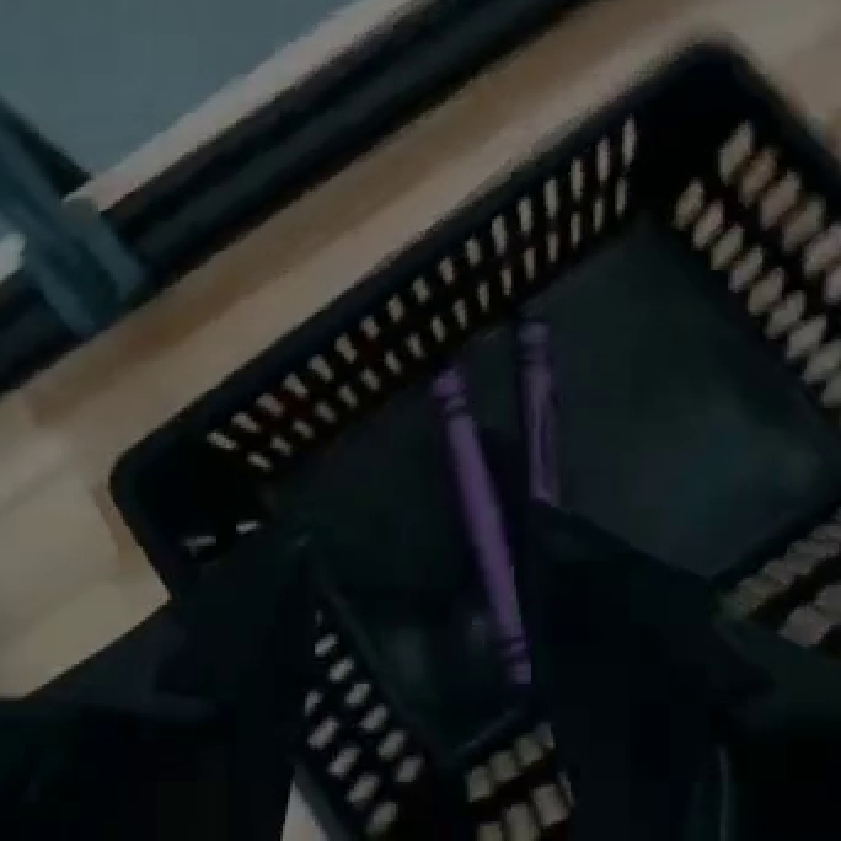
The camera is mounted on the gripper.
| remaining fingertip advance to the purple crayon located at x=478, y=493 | 3.0 inches |
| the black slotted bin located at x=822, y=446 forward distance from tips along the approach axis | 3.1 inches |
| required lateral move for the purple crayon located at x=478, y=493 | right |
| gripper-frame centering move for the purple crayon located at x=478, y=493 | right: 0.7 inches, then down: 1.2 inches |
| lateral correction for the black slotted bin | right |
